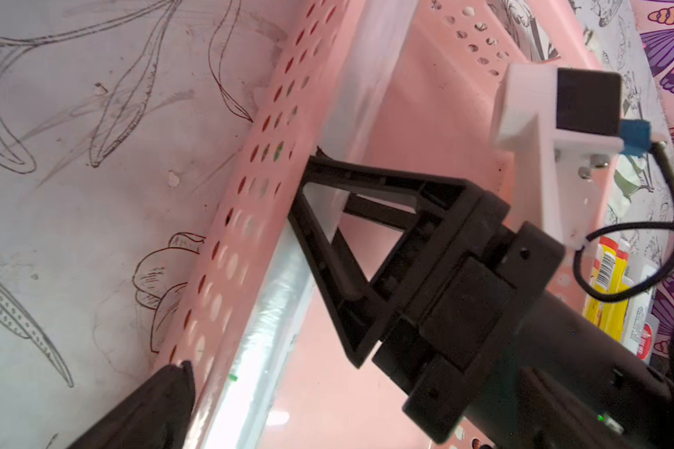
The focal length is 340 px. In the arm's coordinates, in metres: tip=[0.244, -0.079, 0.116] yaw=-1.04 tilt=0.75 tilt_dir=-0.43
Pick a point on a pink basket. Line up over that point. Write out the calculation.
Pink basket: pixel (434, 121)
Spot straight below the gripper: (233, 285)
Error right in the image ≈ 0.147 m
Error up in the image ≈ 0.090 m
Image right, in the arm's axes = (cos(yaw), sin(yaw)) = (cos(-1.04), sin(-1.04)) = (0.506, -0.862)
Image up, in the arm's axes = (-sin(yaw), cos(yaw)) = (0.862, 0.506)
Move = error right * image right + error up * image up = 0.147 * (0.506, -0.862) + 0.090 * (0.862, 0.506) = (0.152, -0.081) m
New position = tip + move = (0.244, -0.079) + (0.152, -0.081) = (0.396, -0.160) m
Length of the move = sqrt(0.152^2 + (-0.081)^2) = 0.172 m
Lined up before moving (within 0.02 m)? 0.172 >= 0.02, so no
